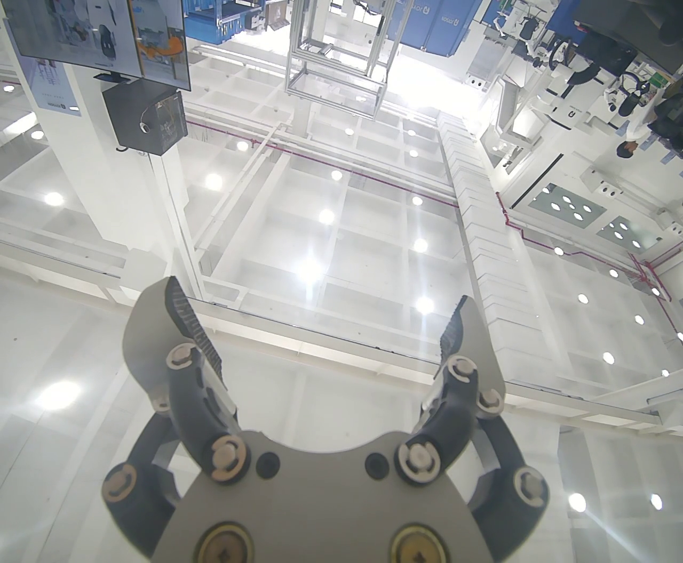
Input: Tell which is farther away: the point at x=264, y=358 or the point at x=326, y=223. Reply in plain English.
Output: Given the point at x=264, y=358 and the point at x=326, y=223, the farther one from the lens is the point at x=326, y=223.
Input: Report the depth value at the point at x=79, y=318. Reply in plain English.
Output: The camera depth at the point at x=79, y=318 is 2.65 meters.
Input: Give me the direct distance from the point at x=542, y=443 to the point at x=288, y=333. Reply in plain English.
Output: The distance from the point at x=542, y=443 to the point at x=288, y=333 is 3.14 meters.
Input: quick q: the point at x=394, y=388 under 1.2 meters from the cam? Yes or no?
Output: no
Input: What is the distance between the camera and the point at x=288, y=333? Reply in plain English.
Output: Seen from the camera, the point at x=288, y=333 lies at a depth of 2.61 meters.
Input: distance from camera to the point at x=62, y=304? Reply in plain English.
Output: The point at x=62, y=304 sits 2.67 meters from the camera.
